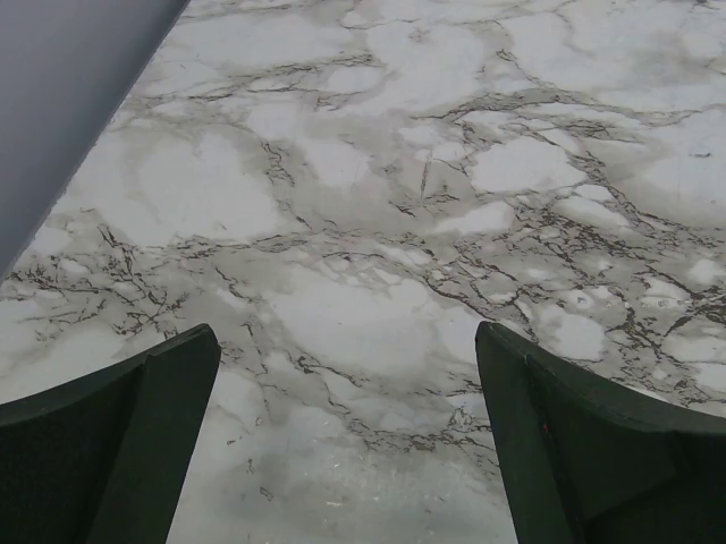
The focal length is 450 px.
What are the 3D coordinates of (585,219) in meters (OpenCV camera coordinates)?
(0.108, -0.029, 0.218)

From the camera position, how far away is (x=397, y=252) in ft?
0.720

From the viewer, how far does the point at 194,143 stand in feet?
0.897

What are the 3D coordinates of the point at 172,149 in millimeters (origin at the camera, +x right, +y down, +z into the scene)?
(-120, -79, 272)

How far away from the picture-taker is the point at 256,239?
232 mm

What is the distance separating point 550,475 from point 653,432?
0.038 meters

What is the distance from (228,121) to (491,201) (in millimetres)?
171

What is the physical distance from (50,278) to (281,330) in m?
0.134

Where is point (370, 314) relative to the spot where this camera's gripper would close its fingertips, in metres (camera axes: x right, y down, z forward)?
(0.009, -0.002, 0.055)

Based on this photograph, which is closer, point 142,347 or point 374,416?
point 374,416

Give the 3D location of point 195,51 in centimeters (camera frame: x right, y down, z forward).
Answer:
(-12.5, -16.5, 32.1)

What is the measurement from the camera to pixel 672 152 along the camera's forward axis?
23.2 centimetres

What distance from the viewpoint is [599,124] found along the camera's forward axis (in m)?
0.247

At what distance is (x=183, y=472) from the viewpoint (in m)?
0.121

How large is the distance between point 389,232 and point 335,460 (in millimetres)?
110

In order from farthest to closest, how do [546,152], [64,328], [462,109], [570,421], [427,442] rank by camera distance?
[462,109]
[546,152]
[64,328]
[427,442]
[570,421]

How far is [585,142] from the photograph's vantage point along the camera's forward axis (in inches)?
9.51

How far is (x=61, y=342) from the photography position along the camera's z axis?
0.214 m

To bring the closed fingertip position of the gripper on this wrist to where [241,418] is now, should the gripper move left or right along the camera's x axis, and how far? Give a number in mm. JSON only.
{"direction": "left", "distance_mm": 46}

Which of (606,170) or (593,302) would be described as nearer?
(593,302)

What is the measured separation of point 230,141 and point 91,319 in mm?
128

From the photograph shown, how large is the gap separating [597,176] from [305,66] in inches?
7.77

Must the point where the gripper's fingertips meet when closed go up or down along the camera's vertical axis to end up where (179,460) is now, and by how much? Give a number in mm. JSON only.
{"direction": "down", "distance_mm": 31}

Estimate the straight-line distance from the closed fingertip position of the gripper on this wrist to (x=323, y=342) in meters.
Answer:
0.054

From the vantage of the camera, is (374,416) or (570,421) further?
(374,416)

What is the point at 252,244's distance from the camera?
23.1cm

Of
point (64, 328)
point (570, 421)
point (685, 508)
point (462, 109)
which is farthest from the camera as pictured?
point (462, 109)
